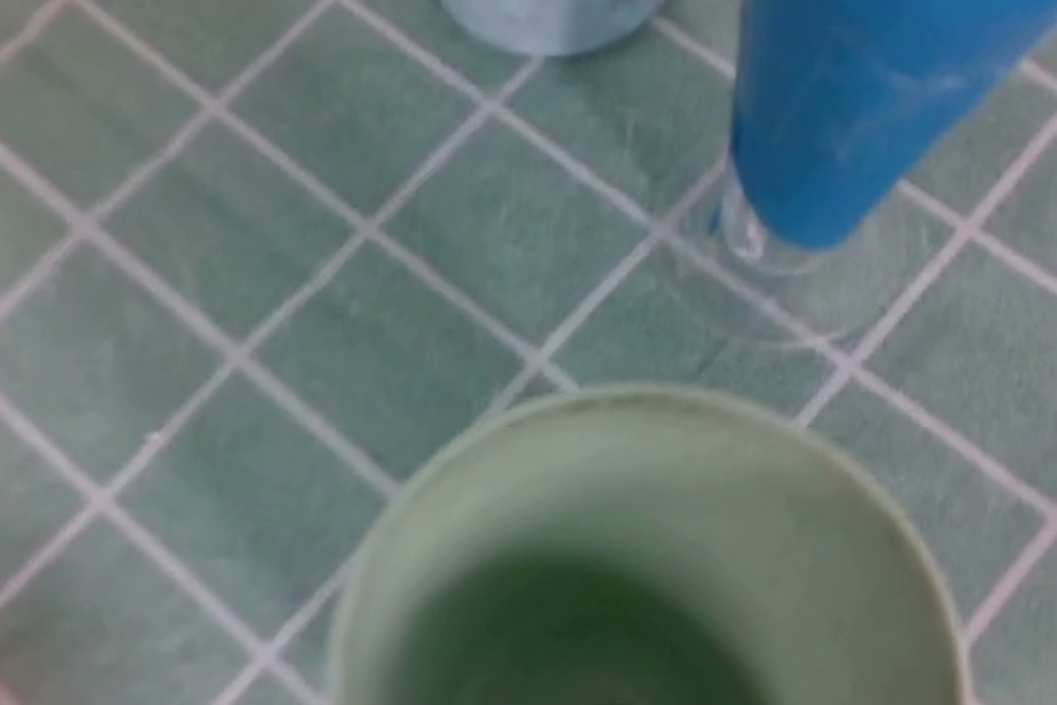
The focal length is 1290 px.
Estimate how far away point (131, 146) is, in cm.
30.3
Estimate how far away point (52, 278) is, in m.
0.29
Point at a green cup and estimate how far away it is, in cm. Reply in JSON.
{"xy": [472, 620], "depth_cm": 22.5}
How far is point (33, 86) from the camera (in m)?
0.31
